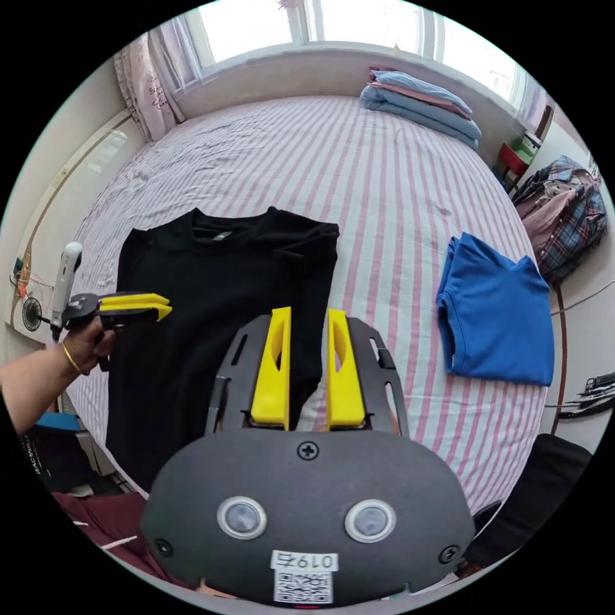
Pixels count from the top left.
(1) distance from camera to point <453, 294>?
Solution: 0.228 metres
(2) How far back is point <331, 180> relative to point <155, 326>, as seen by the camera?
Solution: 0.068 metres
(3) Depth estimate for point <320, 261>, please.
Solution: 0.278 metres
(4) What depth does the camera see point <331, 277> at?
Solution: 0.272 metres
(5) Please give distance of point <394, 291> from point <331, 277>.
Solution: 0.101 metres
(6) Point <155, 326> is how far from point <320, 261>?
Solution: 0.332 metres
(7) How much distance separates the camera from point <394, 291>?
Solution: 0.261 metres
